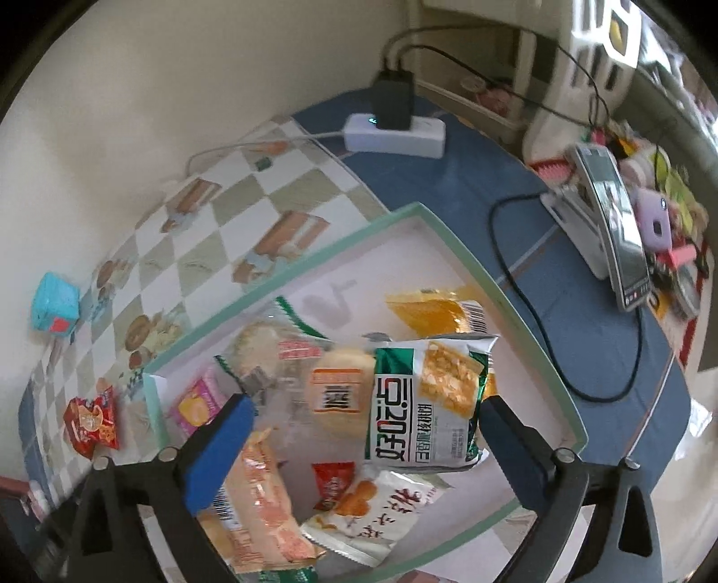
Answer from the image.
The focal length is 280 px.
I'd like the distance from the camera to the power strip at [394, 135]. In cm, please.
25.9
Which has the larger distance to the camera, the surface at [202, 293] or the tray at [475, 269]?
surface at [202, 293]
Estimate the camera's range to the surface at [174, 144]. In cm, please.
27.2
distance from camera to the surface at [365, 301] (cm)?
21.9
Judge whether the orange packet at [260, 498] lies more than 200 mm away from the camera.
No.
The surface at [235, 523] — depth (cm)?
10.8
